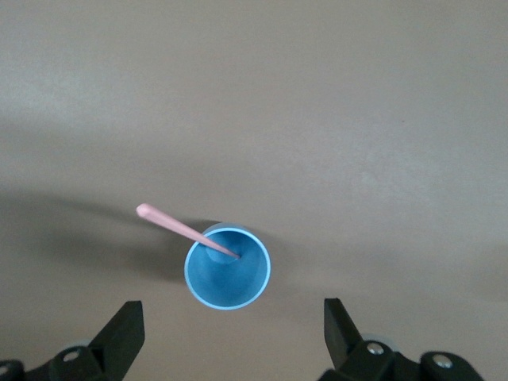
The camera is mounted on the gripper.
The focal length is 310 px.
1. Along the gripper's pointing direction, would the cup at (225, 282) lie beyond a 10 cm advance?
Yes.
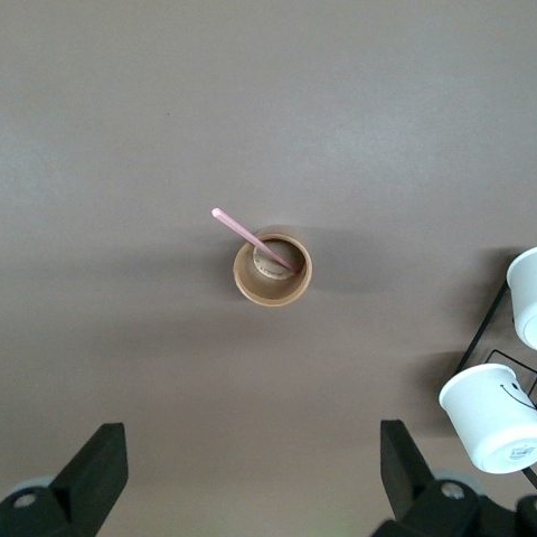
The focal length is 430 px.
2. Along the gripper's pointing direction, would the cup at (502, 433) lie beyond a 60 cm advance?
No.
